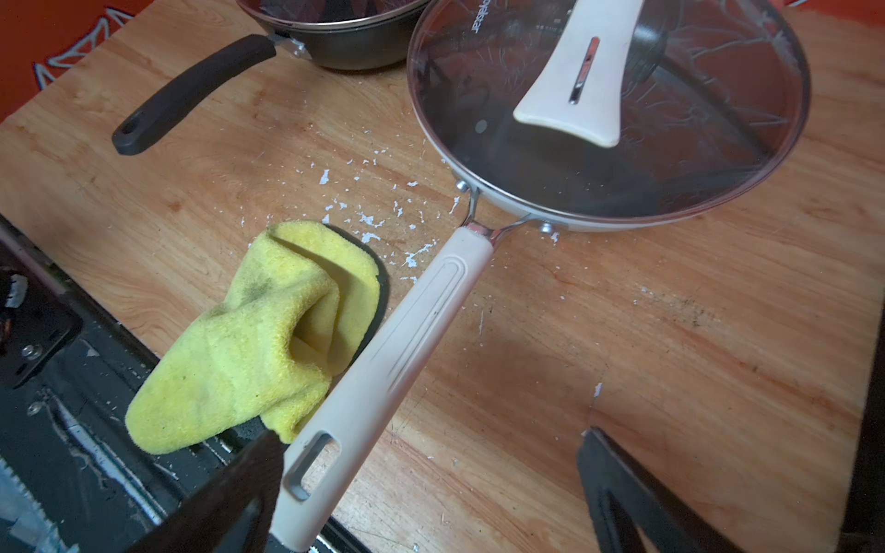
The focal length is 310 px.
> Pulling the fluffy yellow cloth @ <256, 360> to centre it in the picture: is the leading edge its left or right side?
Right.
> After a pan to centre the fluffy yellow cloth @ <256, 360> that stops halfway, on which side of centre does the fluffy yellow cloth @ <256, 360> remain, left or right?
Left.
